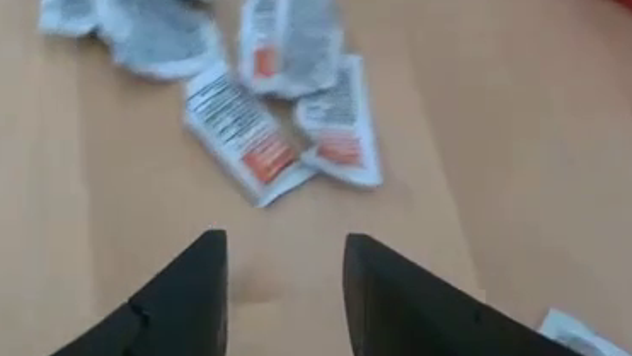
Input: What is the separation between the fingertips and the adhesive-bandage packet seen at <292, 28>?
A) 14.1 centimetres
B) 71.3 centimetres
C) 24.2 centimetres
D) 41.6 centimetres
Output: A) 14.1 centimetres
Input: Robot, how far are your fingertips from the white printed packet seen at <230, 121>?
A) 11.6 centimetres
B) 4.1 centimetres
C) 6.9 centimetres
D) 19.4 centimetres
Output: A) 11.6 centimetres
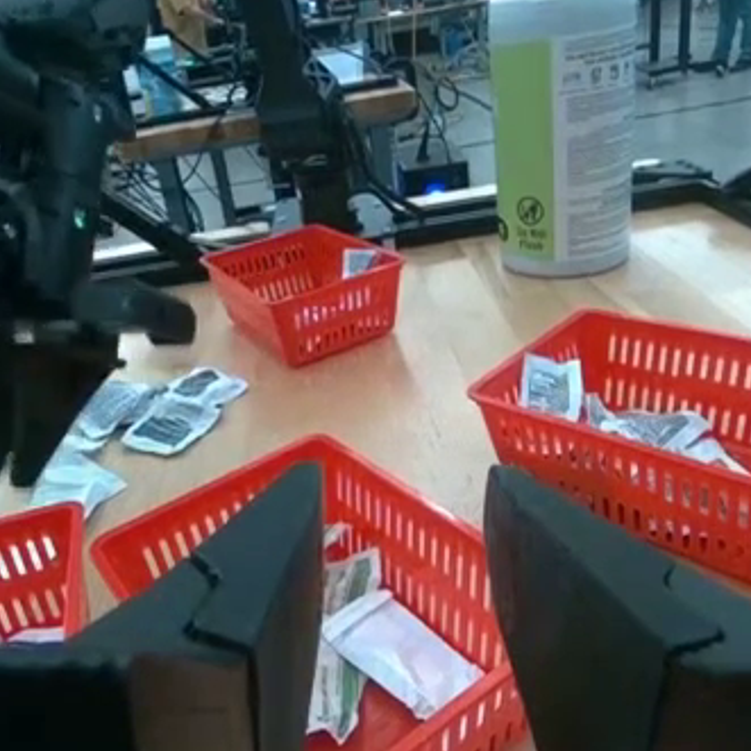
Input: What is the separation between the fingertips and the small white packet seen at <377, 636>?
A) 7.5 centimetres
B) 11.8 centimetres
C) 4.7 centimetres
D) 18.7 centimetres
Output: D) 18.7 centimetres
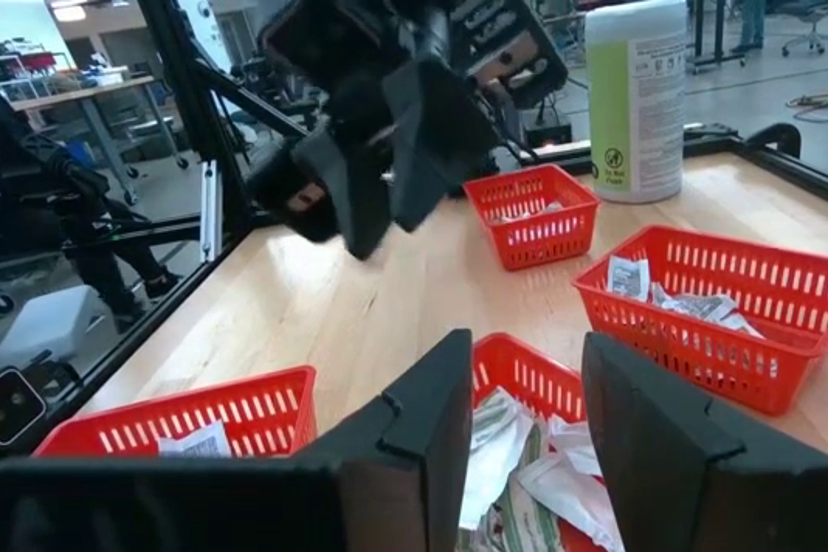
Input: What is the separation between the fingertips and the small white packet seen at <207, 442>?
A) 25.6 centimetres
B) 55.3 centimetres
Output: A) 25.6 centimetres
